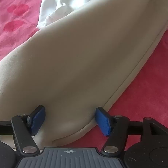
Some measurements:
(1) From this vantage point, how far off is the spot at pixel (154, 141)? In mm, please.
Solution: 66 millimetres
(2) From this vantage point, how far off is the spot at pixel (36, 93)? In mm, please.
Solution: 125 millimetres
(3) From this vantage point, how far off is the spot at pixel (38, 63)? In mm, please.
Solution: 119 millimetres
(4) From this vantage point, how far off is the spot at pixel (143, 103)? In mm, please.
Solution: 172 millimetres
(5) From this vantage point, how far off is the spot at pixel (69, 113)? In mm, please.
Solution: 139 millimetres
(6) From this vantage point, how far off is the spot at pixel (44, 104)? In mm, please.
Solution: 131 millimetres
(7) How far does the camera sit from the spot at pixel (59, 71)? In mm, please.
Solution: 130 millimetres
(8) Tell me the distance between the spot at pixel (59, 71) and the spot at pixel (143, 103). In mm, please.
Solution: 118 millimetres
